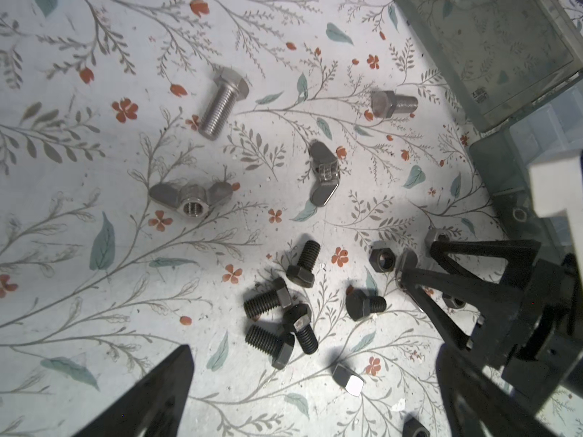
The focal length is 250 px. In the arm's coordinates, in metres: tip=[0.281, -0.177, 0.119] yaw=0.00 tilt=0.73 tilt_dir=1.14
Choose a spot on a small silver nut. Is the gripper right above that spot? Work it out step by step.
Small silver nut: at (347, 380)
Going straight down, the gripper lands at: (264, 313)
Offset right in the image ≈ 0.061 m
Offset up in the image ≈ -0.046 m
Image right, in the arm's axes = (cos(yaw), sin(yaw)) = (cos(0.00), sin(0.00)) = (1.000, 0.000)
Image up, in the arm's axes = (-sin(yaw), cos(yaw)) = (0.000, 1.000)
Move = offset right × image right + offset up × image up = 0.061 × (1.000, 0.000) + (-0.046) × (0.000, 1.000) = (0.061, -0.046) m
Target = tip + move = (0.281, -0.177) + (0.061, -0.046) = (0.342, -0.223) m
Distance to move = √(0.061² + (-0.046)²) = 0.076 m
Lined up (within 0.02 m)? 0.076 ≥ 0.02, so no
